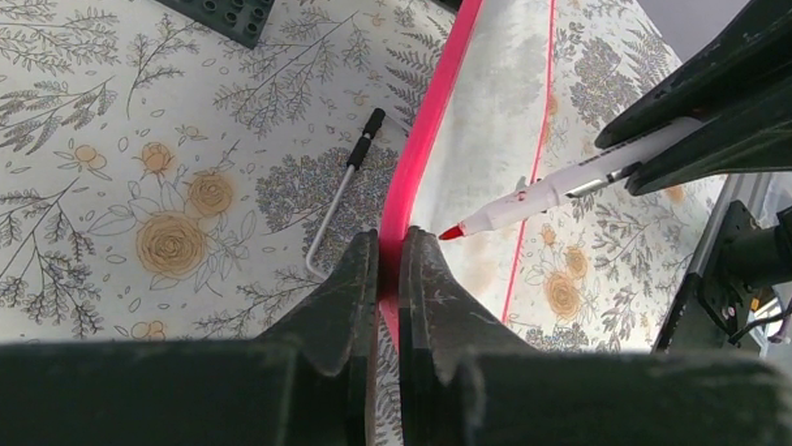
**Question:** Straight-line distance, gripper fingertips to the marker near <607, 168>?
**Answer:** I estimate 6.4 cm.

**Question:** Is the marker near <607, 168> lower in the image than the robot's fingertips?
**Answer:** No.

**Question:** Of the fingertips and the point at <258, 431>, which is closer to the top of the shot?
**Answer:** The fingertips are nearer the top of the shot than the point at <258, 431>.

